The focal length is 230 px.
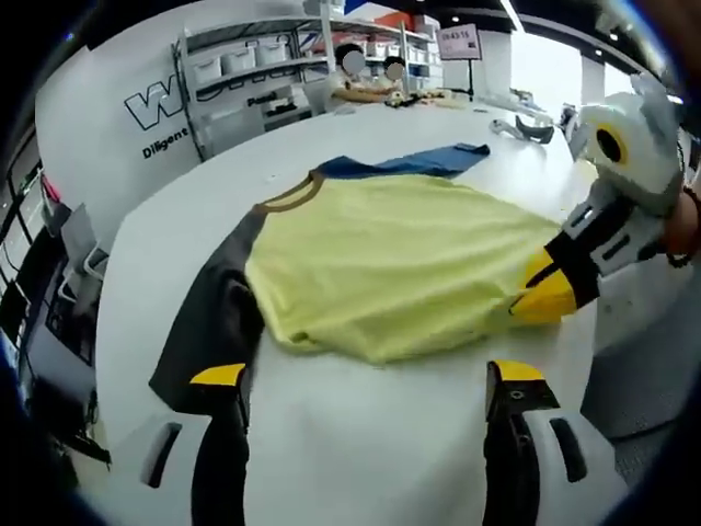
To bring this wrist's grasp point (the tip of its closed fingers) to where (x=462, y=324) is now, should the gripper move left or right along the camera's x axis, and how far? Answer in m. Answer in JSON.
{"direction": "right", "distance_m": 0.083}

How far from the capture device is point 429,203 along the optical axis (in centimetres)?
30.1

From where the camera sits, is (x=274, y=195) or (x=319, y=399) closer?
(x=319, y=399)

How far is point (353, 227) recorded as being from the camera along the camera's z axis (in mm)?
276

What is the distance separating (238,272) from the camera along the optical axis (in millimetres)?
208

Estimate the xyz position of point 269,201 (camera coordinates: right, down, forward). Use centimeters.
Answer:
(-14.0, -10.1, 35.0)

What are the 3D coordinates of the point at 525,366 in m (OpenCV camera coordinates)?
(0.079, 0.048, 0.079)

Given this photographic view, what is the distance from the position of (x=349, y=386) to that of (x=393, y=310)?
68 millimetres

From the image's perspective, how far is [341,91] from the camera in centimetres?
135.8

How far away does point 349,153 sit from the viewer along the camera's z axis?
1.591ft

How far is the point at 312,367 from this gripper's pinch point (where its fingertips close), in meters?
0.060

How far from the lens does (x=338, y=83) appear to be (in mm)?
1380

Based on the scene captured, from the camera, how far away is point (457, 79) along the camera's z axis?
3.158 meters

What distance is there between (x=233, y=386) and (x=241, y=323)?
0.334 feet

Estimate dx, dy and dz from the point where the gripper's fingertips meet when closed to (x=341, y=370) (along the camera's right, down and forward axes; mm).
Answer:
(-9, 30, 37)

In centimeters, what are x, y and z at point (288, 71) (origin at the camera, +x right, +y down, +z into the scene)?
(-84.1, -238.7, 207.6)

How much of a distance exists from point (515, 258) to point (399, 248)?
0.134 meters

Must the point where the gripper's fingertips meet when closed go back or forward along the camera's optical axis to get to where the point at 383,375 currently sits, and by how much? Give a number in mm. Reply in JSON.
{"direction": "forward", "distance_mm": 31}

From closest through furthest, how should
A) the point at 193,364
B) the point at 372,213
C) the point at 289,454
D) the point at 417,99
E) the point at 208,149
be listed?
the point at 289,454 → the point at 193,364 → the point at 372,213 → the point at 417,99 → the point at 208,149

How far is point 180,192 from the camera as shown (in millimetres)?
532

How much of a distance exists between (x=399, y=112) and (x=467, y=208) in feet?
2.900

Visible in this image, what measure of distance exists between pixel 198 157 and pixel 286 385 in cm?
263.3

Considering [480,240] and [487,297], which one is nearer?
[487,297]

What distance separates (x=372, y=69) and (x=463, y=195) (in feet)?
12.864

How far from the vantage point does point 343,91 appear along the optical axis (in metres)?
1.349

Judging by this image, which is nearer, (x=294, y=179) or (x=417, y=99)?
(x=294, y=179)

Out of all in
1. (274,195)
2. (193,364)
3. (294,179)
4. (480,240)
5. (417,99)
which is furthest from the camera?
(417,99)
